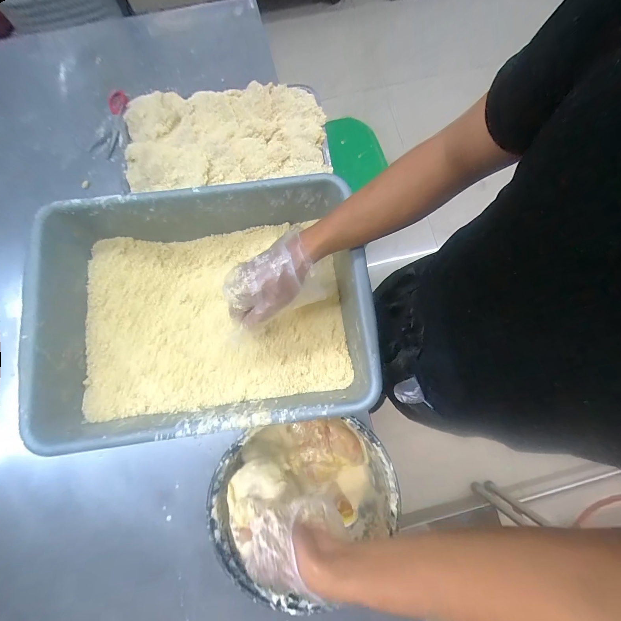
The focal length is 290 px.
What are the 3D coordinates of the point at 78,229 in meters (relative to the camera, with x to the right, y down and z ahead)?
(-0.354, -0.125, 0.448)

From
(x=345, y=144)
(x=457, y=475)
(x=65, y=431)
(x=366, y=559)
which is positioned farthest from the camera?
(x=457, y=475)

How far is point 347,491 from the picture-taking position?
1.526 ft

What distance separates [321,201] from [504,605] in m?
0.499

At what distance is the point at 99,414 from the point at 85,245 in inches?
10.47

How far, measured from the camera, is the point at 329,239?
358 mm

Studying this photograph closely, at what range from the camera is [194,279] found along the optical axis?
1.732 feet

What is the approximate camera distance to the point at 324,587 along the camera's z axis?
0.911ft

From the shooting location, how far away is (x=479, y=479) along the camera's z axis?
51.71 inches

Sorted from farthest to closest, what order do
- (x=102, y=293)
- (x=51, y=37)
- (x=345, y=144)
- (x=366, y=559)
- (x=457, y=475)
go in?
(x=457, y=475) > (x=345, y=144) > (x=51, y=37) > (x=102, y=293) > (x=366, y=559)

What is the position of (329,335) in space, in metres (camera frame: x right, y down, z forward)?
(0.032, 0.041, 0.477)

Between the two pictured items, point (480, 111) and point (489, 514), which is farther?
point (489, 514)

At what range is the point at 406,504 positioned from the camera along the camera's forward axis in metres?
1.324

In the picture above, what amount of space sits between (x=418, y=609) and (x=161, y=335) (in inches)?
18.32

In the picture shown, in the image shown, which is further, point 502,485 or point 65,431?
point 502,485

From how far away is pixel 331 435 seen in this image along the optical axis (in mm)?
462

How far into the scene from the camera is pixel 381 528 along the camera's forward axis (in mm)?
390

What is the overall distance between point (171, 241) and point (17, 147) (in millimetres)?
388

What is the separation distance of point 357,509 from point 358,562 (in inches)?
7.15

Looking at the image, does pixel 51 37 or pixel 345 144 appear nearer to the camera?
pixel 51 37

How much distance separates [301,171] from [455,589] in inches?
22.61

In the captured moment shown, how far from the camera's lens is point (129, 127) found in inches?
21.22

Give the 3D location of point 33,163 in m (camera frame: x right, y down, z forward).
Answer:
(-0.555, -0.295, 0.590)
